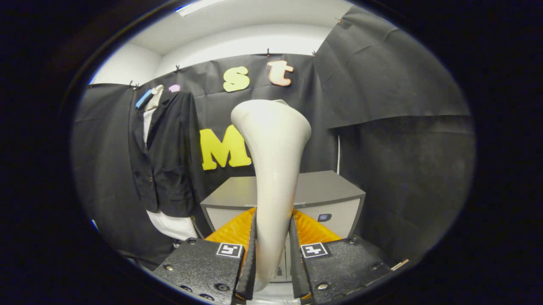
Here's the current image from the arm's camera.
Prompt: Between the grey cabinet near <326, 190> and point <278, 217>, which is nearer the lens?
Response: point <278, 217>

Prompt: Find the distance between the black jacket near <163, 156> and the camera. Answer in centimeters. Leave out the unit.
Response: 40.8

Prompt: How much distance separates the camera from point <249, 170>? Answer in centimeters. Leave out the unit.
Response: 92.1

